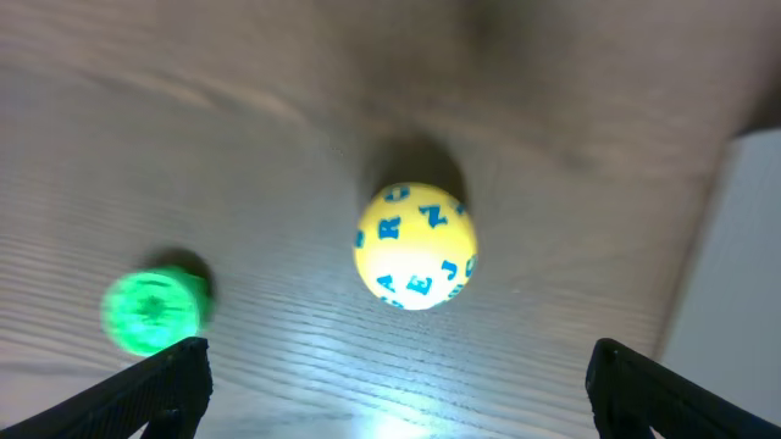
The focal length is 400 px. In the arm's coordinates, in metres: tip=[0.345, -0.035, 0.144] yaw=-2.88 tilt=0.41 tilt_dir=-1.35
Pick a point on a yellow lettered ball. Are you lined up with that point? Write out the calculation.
Yellow lettered ball: at (416, 239)
Spot straight below the gripper: (387, 282)
Gap right in the image ~ 0.014 m
Gap up in the image ~ 0.020 m
Image right, in the arm's axes = (cos(yaw), sin(yaw)) = (cos(-2.88), sin(-2.88)) = (-0.966, -0.259)
Image up, in the arm's axes = (-sin(yaw), cos(yaw)) = (0.259, -0.966)
Move = gap right * image right + gap up * image up = 0.014 * (-0.966, -0.259) + 0.020 * (0.259, -0.966) = (-0.008, -0.023) m
Goal = tip + move = (0.345, -0.035) + (-0.008, -0.023) = (0.337, -0.058) m
Length of the move = sqrt((-0.008)**2 + (-0.023)**2) = 0.024 m
Lined up (within 0.02 m)? 0.024 >= 0.02, so no
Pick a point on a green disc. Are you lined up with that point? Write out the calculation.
Green disc: at (155, 300)
Spot straight below the gripper: (387, 282)
Gap right in the image ~ -0.133 m
Gap up in the image ~ -0.020 m
Image right, in the arm's axes = (cos(yaw), sin(yaw)) = (cos(-2.88), sin(-2.88)) = (-0.966, -0.259)
Image up, in the arm's axes = (-sin(yaw), cos(yaw)) = (0.259, -0.966)
Move = gap right * image right + gap up * image up = -0.133 * (-0.966, -0.259) + (-0.020) * (0.259, -0.966) = (0.123, 0.054) m
Goal = tip + move = (0.345, -0.035) + (0.123, 0.054) = (0.468, 0.019) m
Length of the move = sqrt(0.123**2 + 0.054**2) = 0.134 m
Lined up (within 0.02 m)? 0.134 >= 0.02, so no
